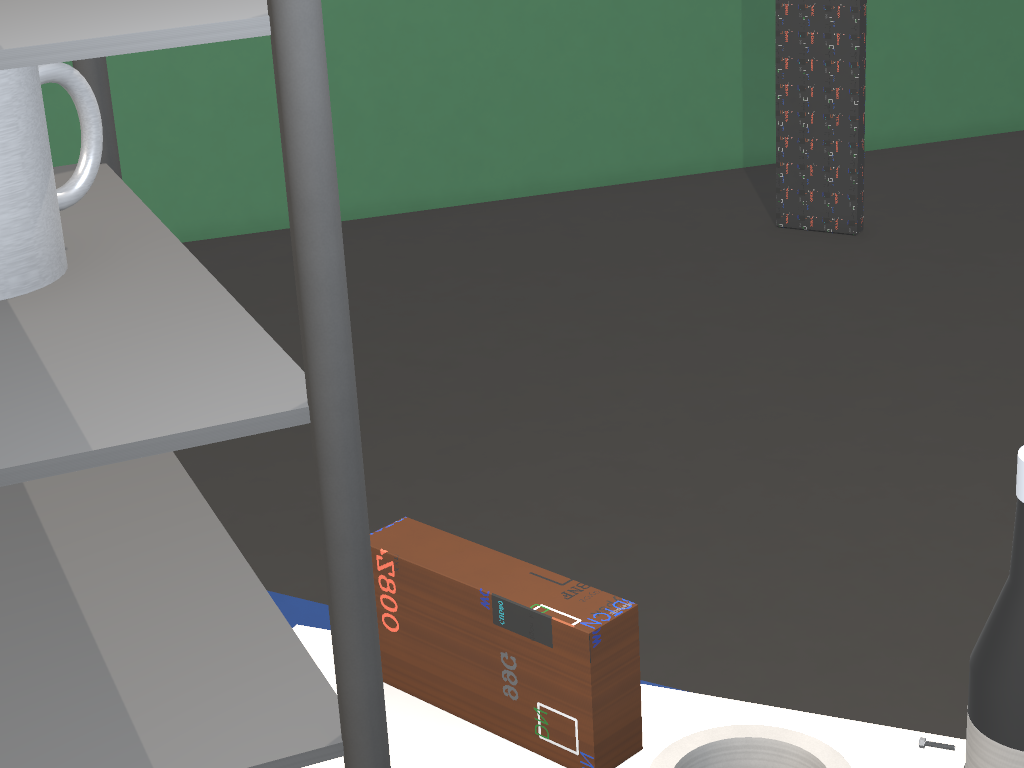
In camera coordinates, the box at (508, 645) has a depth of 94.9 centimetres.
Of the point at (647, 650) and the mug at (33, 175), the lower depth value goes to the mug at (33, 175).
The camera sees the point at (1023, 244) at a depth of 378.9 centimetres.
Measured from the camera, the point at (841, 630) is 236.8 centimetres away.
